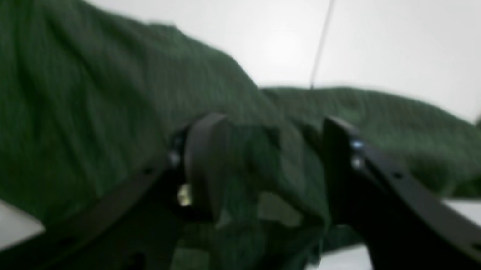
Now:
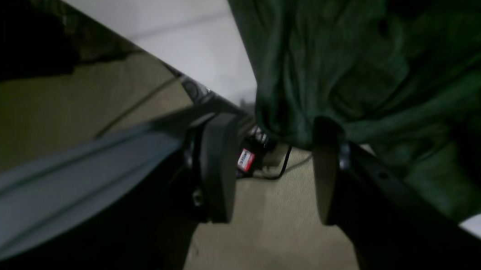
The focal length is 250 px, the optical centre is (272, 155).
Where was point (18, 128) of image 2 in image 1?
out of view
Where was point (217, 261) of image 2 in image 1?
out of view
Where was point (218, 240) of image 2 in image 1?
out of view
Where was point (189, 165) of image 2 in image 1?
on the gripper
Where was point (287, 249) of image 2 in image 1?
out of view
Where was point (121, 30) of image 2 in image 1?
out of view
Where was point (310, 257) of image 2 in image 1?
out of view
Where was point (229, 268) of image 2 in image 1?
out of view
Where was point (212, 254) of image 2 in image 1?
out of view
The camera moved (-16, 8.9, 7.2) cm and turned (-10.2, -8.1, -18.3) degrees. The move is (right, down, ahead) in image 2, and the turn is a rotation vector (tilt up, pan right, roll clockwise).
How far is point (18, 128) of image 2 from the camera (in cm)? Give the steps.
In image 1: out of view, so can't triangulate
Estimated depth ≈ 108.0 cm
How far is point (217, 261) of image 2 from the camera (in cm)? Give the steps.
In image 1: out of view, so can't triangulate
Estimated depth ≈ 126.4 cm
